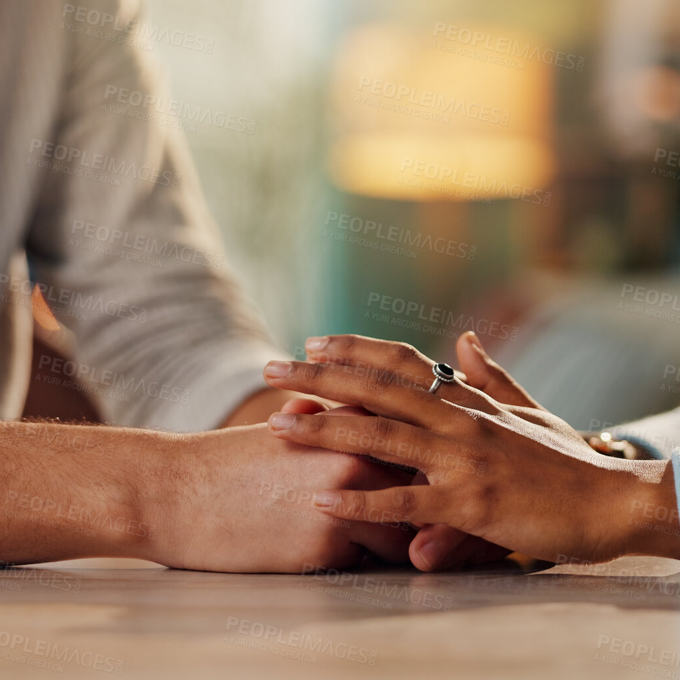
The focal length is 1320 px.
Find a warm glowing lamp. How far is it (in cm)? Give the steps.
Pixel: (441, 114)
Edges: (332, 108), (549, 119)
Size in pixels = √((549 − 332)² + (119 − 108)²) = 217 px
True size ≈ 32.0 cm
Distance from the camera = focal length × true size ÷ size in pixels = 1320 × 32.0 ÷ 217 = 194.7 cm
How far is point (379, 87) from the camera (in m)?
1.921
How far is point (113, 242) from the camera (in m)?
0.663
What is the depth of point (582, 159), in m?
1.936
